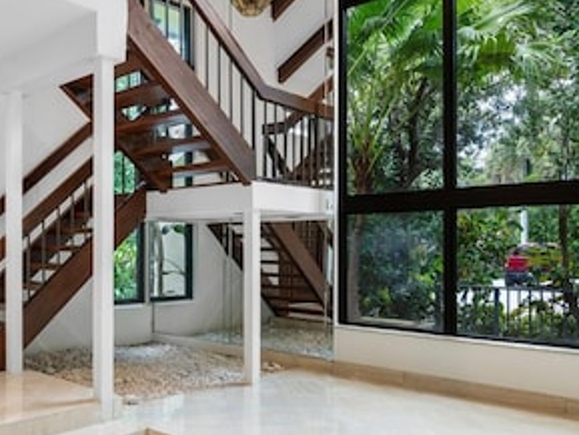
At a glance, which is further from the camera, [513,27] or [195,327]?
[195,327]

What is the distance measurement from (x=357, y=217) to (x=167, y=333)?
10.1 ft

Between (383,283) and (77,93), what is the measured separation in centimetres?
340

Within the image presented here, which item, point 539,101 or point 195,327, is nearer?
point 539,101

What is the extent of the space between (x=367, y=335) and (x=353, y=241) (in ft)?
3.05

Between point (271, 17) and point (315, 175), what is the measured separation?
4.29 metres

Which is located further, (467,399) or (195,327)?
(195,327)

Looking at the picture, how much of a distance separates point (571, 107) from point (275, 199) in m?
2.43

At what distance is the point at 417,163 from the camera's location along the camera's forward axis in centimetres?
615

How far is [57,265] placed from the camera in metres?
5.44

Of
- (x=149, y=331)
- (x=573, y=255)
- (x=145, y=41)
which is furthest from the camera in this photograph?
(x=149, y=331)

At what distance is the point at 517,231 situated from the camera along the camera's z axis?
5.65 m

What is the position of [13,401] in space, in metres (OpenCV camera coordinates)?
(-1.89, 1.27, 3.95)

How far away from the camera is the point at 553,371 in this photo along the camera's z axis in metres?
5.33

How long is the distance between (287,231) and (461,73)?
8.15 ft

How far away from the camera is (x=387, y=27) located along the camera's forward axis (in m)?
6.37

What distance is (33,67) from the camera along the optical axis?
4.63 m

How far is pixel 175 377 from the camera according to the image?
5.65m

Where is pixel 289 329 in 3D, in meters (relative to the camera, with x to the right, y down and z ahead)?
(-0.05, 1.56, 8.73)

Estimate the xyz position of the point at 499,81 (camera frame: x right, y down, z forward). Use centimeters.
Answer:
(172, -115, 580)

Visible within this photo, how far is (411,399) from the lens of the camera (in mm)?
5418

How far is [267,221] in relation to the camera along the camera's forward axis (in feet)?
22.5

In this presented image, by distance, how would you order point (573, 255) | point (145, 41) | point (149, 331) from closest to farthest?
point (145, 41)
point (573, 255)
point (149, 331)
